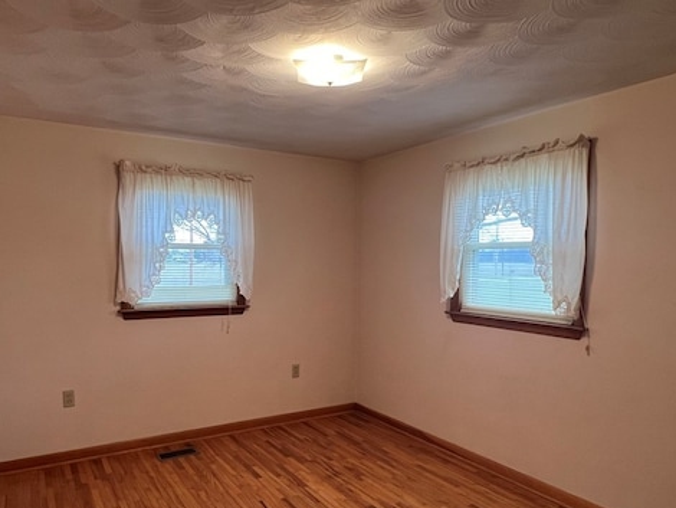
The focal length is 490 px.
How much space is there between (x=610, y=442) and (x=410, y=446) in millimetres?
1398

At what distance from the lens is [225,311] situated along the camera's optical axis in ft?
12.5

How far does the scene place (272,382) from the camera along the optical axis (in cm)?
406

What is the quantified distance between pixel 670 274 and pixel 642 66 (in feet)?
3.22

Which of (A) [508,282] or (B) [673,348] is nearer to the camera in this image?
(B) [673,348]

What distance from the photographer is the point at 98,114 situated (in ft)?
9.75

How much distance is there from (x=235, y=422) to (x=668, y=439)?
2843 millimetres

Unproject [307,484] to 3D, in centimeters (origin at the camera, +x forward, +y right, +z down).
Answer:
(295, -20, 144)

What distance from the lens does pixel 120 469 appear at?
3.04 metres

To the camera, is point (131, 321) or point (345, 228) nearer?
point (131, 321)

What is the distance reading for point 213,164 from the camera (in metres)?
3.77

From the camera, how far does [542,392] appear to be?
9.89 feet

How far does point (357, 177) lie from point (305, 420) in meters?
2.23

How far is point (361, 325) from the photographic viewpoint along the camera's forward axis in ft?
14.8

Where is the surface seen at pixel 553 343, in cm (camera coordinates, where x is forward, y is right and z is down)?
(297, 126, 54)

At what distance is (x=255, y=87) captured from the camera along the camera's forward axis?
256 centimetres

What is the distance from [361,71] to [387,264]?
2.18 metres

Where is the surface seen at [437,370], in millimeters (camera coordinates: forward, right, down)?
(3703, 745, 885)

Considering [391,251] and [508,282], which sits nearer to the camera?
[508,282]

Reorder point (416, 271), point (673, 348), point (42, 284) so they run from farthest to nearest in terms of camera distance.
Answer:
point (416, 271) > point (42, 284) > point (673, 348)

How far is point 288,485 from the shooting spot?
2925mm

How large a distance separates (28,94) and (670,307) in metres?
3.48

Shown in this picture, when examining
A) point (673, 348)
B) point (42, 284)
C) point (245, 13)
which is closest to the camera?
point (245, 13)
